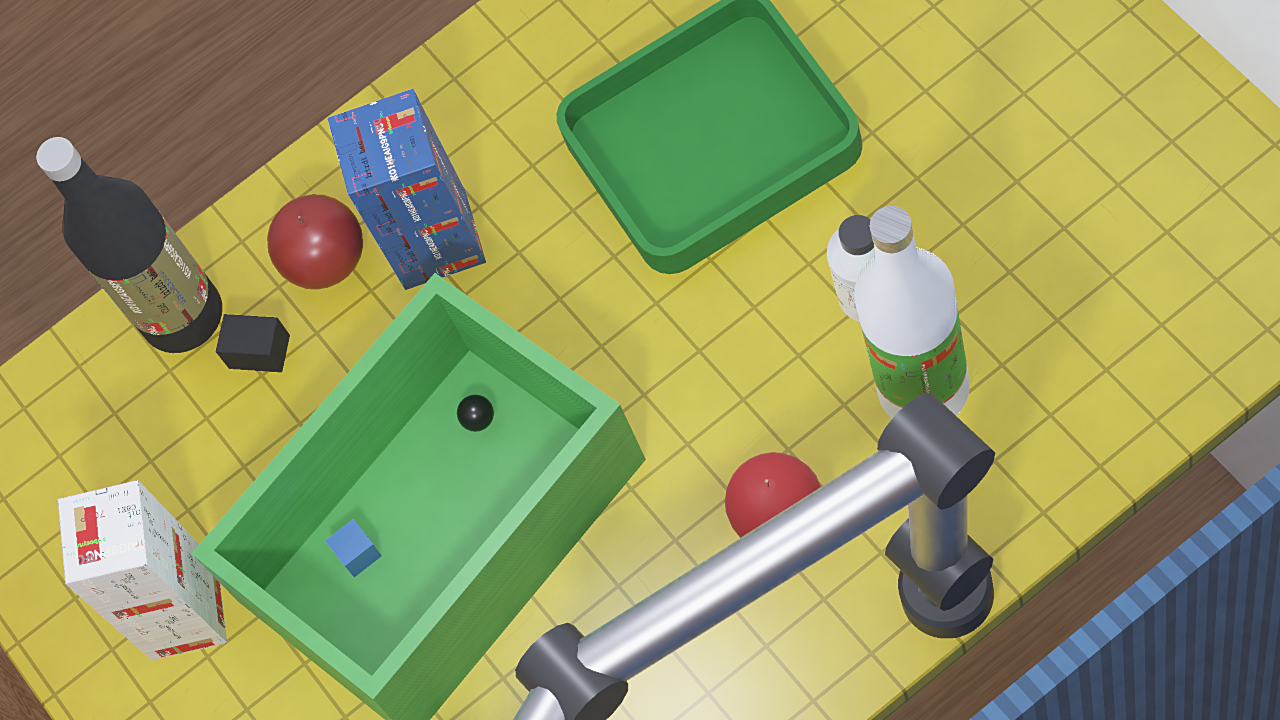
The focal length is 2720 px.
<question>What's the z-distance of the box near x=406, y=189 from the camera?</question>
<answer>Approximately 2.21 metres.</answer>
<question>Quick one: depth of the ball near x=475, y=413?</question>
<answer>Approximately 2.26 metres.</answer>
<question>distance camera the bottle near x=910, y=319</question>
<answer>Roughly 2.04 metres from the viewpoint.</answer>
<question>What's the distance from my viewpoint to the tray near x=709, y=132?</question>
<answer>2.36 metres from the camera.</answer>
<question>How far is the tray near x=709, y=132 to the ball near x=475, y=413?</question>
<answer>About 0.33 metres.</answer>
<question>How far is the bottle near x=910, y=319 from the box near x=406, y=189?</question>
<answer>Roughly 0.44 metres.</answer>
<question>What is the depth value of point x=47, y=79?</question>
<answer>The depth is 3.62 metres.</answer>
